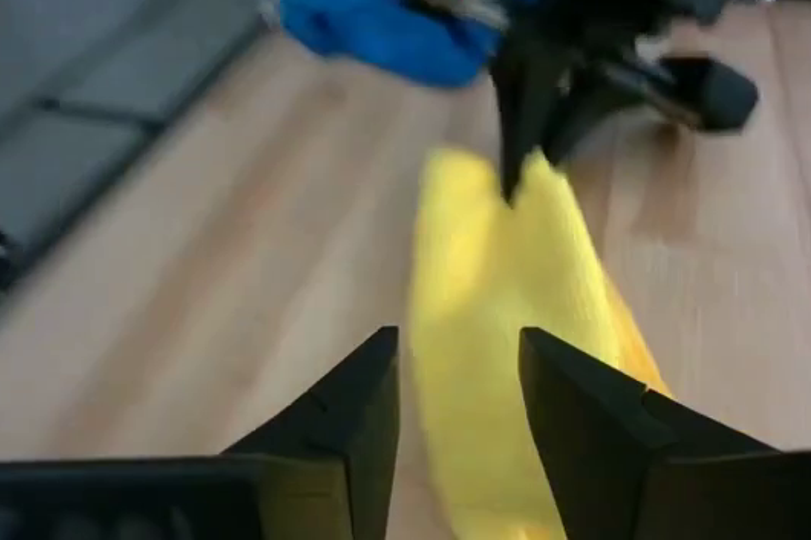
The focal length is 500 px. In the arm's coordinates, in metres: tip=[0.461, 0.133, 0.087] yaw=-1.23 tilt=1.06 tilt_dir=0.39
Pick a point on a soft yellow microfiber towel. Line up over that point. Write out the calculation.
Soft yellow microfiber towel: at (510, 274)
Going straight down, the gripper lands at: (473, 479)
Offset right in the picture ~ 0.022 m
Offset up in the picture ~ 0.090 m
Picture right, in the arm's axes = (cos(yaw), sin(yaw)) = (cos(-1.23), sin(-1.23)) = (0.334, -0.942)
Picture up, in the arm's axes = (-sin(yaw), cos(yaw)) = (0.942, 0.334)
Move = offset right * picture right + offset up * picture up = 0.022 * (0.334, -0.942) + 0.090 * (0.942, 0.334) = (0.092, 0.009) m
New position = tip + move = (0.461, 0.133) + (0.092, 0.009) = (0.553, 0.142) m
Length of the move = sqrt(0.092**2 + 0.009**2) = 0.092 m
Already lined up (within 0.02 m)? 0.092 >= 0.02, so no
